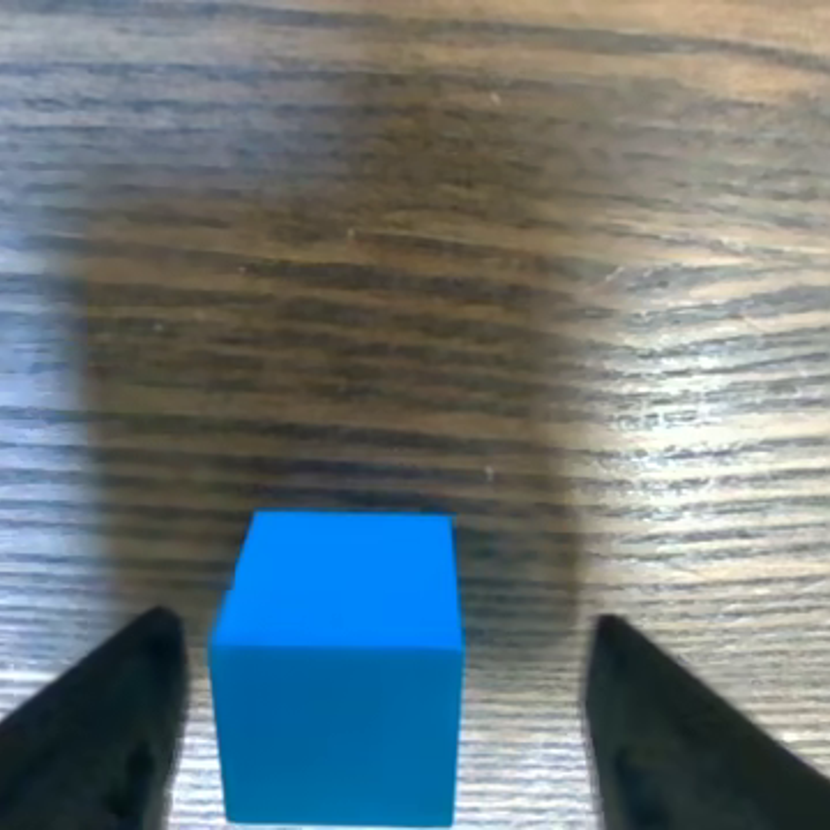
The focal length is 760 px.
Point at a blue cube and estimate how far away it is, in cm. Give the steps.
Pixel: (340, 637)
Edge pixels: (210, 666), (461, 671)
Size in pixels = √((461 − 210)² + (671 − 666)²) = 251 px
Physical size ≈ 2.5 cm
Distance from the camera = focal length × physical size / size in pixels = 760 × 2.5 / 251 = 7.6 cm
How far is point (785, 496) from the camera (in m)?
0.10
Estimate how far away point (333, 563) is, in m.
0.09
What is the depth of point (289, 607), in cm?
7.9
